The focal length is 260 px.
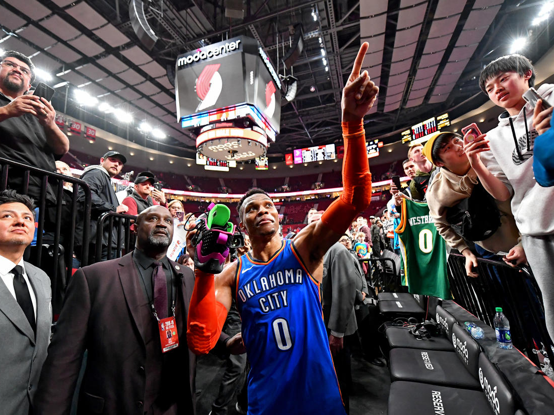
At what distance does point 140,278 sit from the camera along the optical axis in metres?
1.95

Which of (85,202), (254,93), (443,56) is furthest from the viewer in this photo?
(443,56)

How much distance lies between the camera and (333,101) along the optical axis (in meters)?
16.6

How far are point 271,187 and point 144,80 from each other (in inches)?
861

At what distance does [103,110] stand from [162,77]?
492 centimetres

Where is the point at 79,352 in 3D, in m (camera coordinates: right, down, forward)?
(-1.24, 0.91, 1.59)

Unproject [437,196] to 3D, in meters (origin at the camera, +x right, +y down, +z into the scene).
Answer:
(1.52, -0.11, 2.46)

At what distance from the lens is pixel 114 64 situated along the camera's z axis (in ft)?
31.3

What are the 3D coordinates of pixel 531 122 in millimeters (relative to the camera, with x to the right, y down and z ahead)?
(1087, -365, 1119)

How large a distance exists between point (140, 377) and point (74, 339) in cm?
48

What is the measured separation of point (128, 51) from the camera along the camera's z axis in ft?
29.1

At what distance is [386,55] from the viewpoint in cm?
1223

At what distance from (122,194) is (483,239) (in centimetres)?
490

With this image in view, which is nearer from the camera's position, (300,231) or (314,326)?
(314,326)

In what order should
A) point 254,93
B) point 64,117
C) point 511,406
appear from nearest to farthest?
point 511,406, point 254,93, point 64,117

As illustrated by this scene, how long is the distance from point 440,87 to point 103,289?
15.9 m

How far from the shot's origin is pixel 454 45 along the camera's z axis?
31.5ft

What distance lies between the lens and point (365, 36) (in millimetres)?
8567

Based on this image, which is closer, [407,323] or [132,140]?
[407,323]

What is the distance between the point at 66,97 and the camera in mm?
13726

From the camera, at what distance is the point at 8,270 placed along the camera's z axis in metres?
1.72

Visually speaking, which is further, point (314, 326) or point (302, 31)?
point (302, 31)

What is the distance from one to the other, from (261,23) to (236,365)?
37.7 feet
